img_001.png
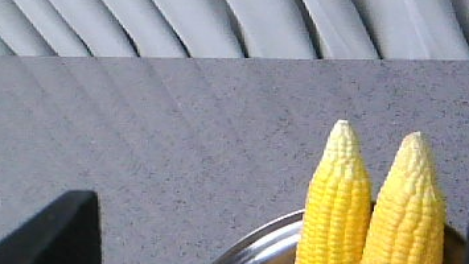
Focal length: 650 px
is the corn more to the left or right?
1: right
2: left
1
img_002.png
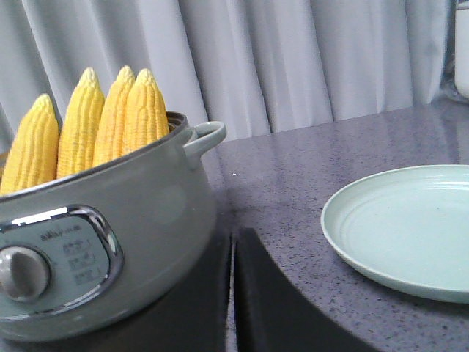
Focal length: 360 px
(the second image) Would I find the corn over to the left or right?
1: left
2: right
1
